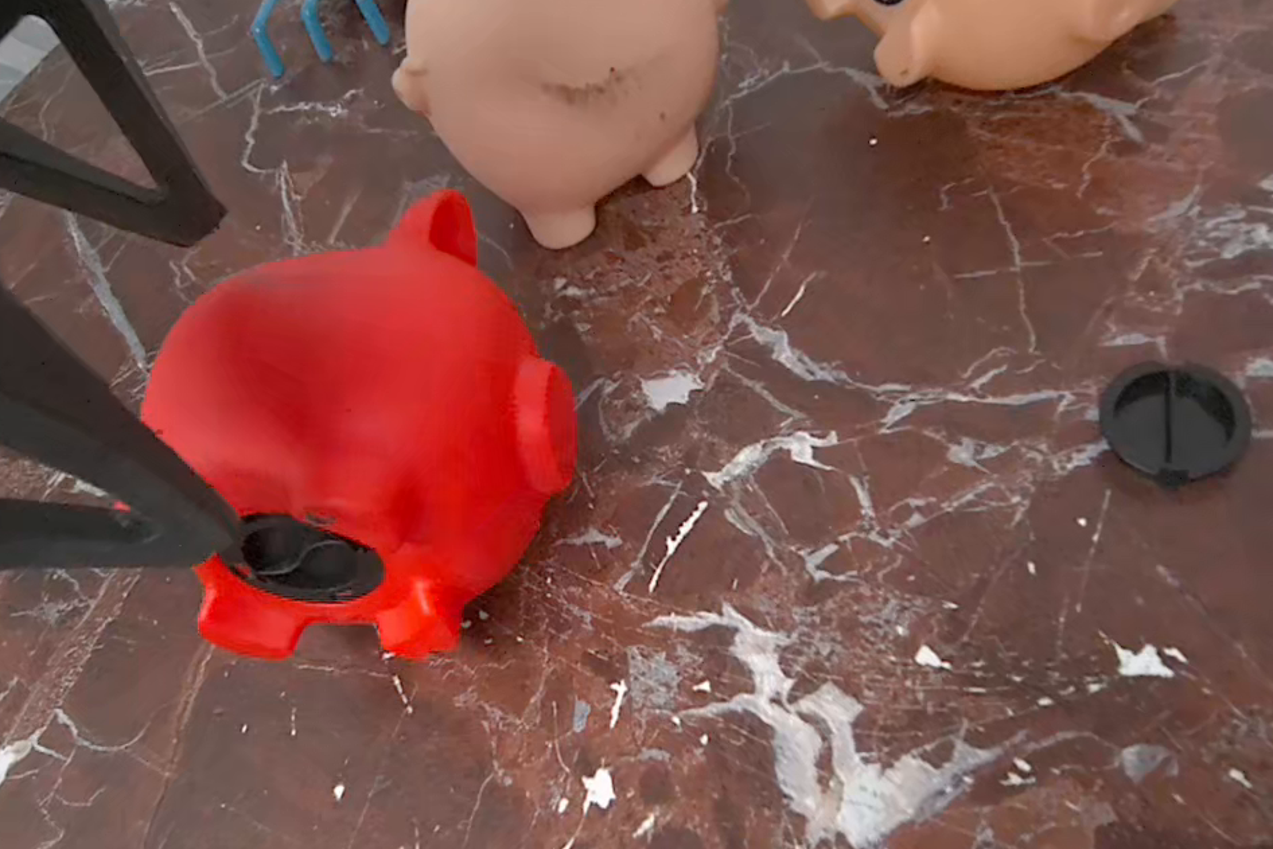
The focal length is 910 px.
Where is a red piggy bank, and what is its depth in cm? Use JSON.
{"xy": [355, 392], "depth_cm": 22.8}
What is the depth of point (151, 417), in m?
0.231
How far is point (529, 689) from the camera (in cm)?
27.2
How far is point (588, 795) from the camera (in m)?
0.251
